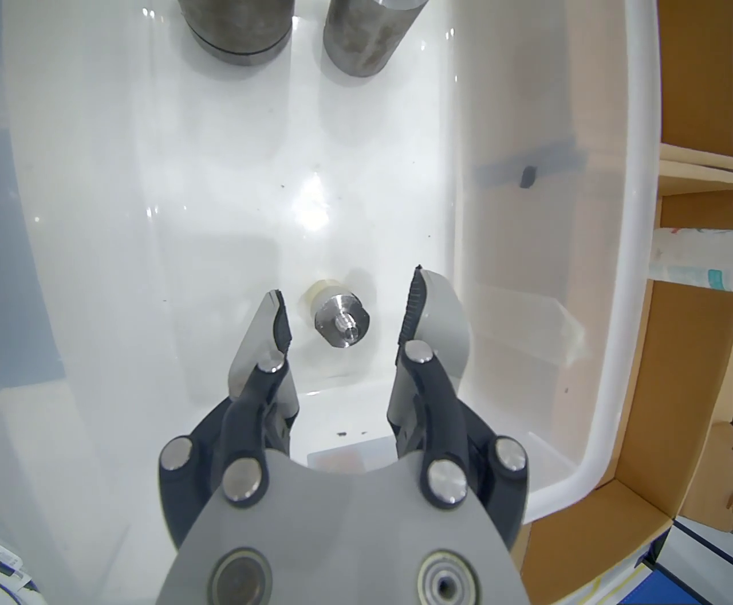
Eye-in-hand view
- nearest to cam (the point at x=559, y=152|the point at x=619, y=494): The point at x=559, y=152.
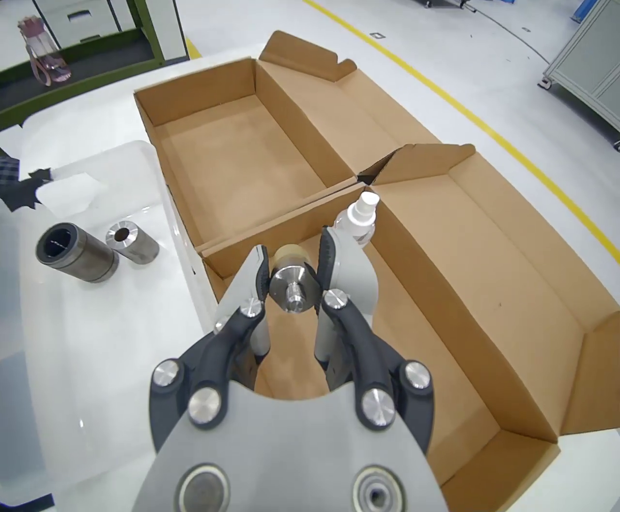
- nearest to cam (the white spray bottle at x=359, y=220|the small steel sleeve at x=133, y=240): The white spray bottle.
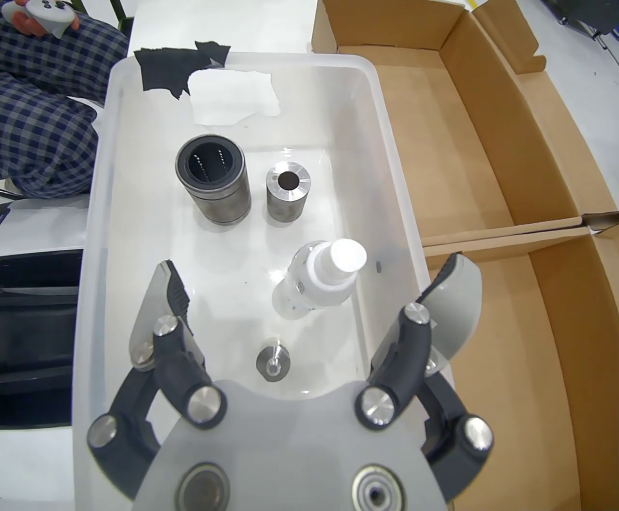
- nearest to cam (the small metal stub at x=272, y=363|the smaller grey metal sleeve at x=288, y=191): The small metal stub.
